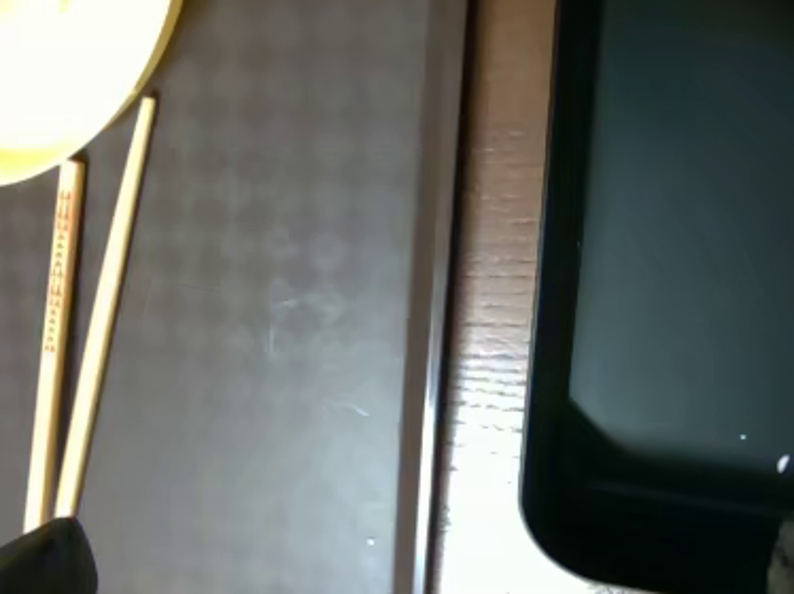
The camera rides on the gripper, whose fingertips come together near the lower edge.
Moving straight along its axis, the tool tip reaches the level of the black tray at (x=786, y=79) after 125 mm.
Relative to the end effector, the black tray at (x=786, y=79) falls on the right.
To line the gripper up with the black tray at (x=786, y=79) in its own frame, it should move 99 mm to the right and 54 mm up.
